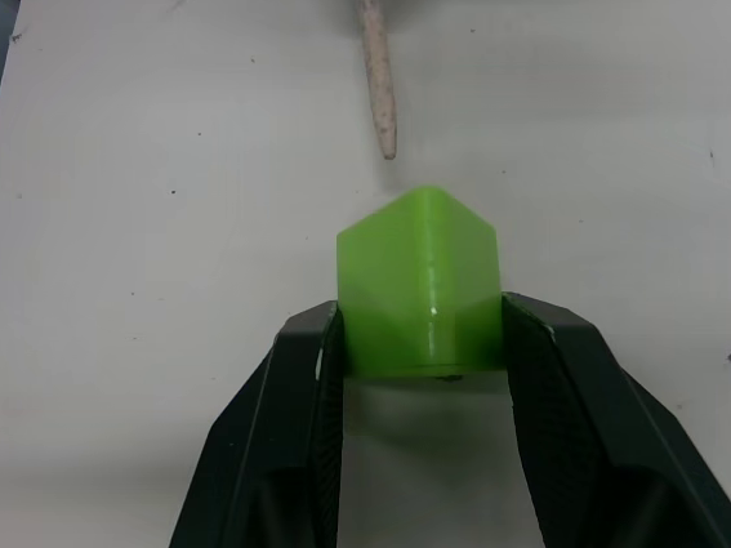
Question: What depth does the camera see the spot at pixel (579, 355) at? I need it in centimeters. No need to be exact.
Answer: 7 cm

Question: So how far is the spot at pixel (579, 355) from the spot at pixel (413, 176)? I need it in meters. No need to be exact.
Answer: 0.06 m

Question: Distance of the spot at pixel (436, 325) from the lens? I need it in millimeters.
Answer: 77 mm

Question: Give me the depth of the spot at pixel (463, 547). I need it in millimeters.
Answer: 86 mm

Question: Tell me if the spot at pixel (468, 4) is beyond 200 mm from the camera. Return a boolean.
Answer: False

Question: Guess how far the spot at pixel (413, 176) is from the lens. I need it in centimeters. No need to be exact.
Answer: 11 cm

